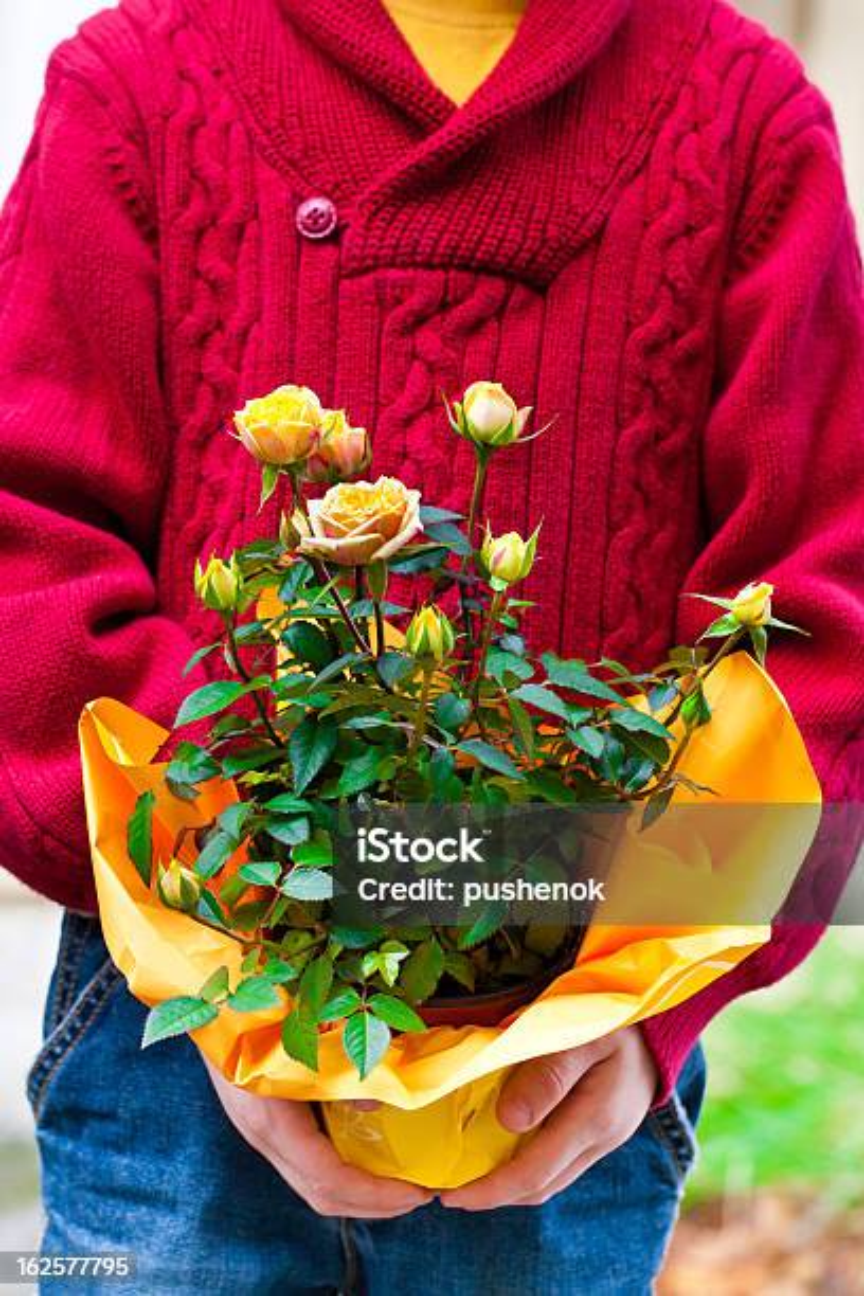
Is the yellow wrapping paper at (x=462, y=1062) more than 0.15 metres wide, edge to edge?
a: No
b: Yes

b

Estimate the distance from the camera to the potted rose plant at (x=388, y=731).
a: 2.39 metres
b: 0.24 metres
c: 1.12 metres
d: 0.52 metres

c

